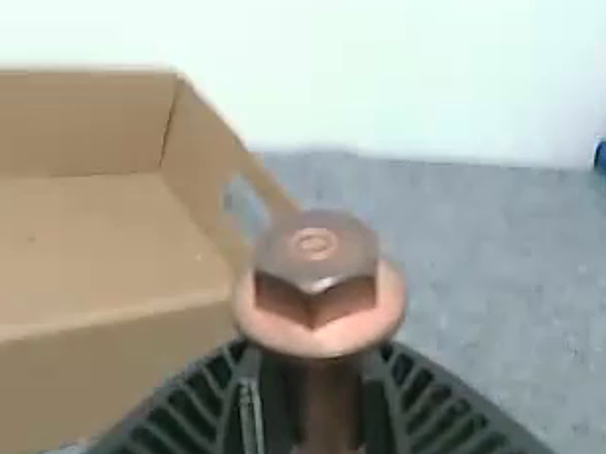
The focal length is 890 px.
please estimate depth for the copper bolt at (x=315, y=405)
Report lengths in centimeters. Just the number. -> 11.6
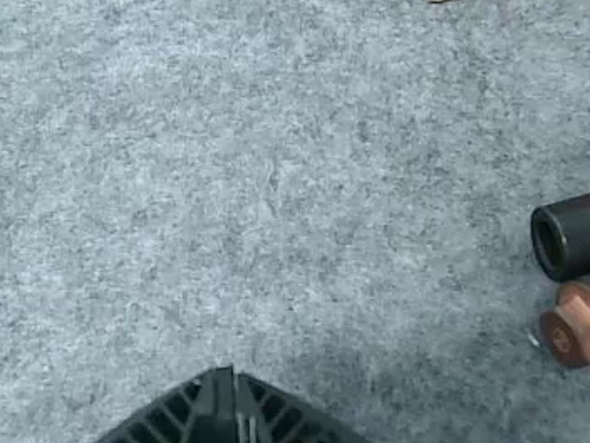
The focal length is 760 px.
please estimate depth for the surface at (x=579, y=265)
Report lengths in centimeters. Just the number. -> 16.9
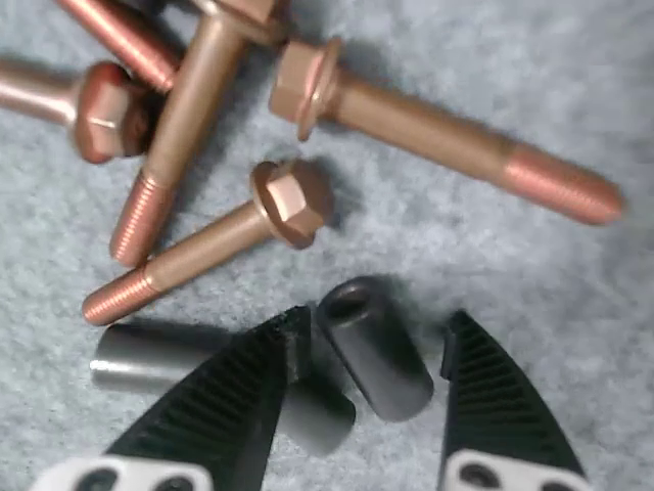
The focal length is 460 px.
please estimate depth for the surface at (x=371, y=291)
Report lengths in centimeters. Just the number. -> 11.2
